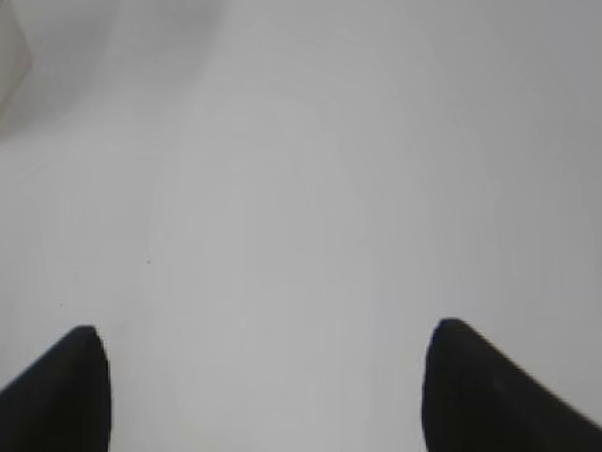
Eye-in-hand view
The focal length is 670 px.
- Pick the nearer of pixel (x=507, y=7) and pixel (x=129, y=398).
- pixel (x=129, y=398)
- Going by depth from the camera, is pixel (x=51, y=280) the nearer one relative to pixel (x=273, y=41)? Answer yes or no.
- yes
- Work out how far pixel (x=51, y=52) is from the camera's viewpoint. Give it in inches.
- approx. 19.0 in
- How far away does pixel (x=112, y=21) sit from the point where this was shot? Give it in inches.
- approx. 19.8 in
